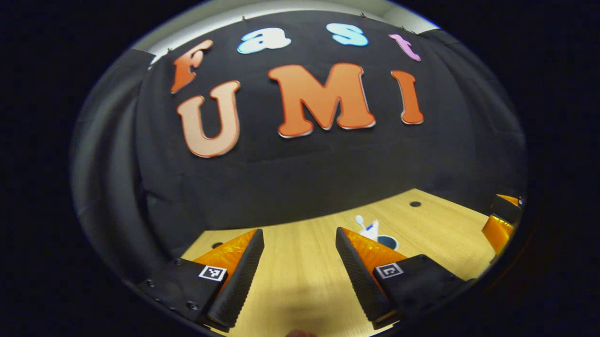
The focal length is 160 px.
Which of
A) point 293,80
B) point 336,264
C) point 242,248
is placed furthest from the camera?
point 293,80

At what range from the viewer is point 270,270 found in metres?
0.324

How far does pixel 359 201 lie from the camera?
0.582 m

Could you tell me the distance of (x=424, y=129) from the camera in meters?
0.519

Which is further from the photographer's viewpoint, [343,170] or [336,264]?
[343,170]

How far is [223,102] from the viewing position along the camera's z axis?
18.10 inches

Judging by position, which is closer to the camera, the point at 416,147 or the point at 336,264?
the point at 336,264

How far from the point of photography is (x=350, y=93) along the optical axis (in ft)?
1.637

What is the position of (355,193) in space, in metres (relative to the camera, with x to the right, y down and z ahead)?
(0.220, 0.111, 0.574)

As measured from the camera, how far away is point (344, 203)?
1.897ft

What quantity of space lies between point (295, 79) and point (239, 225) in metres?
0.685

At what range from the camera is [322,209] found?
1.897 feet

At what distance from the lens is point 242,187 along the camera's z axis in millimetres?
534

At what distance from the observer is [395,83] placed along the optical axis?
474 millimetres

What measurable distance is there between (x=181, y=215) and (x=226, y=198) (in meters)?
0.299

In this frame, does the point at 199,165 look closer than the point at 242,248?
No

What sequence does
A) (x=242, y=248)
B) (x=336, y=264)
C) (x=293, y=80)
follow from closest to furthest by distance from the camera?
1. (x=242, y=248)
2. (x=336, y=264)
3. (x=293, y=80)

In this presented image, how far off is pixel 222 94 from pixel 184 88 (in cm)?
24.0

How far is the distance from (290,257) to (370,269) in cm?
38.6

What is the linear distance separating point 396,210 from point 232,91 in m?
0.799

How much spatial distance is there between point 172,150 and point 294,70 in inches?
24.21

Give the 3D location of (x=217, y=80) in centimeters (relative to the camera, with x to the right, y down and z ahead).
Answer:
(-32.1, -39.5, 44.6)

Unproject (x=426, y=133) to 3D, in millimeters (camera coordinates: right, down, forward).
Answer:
(596, -191, 522)
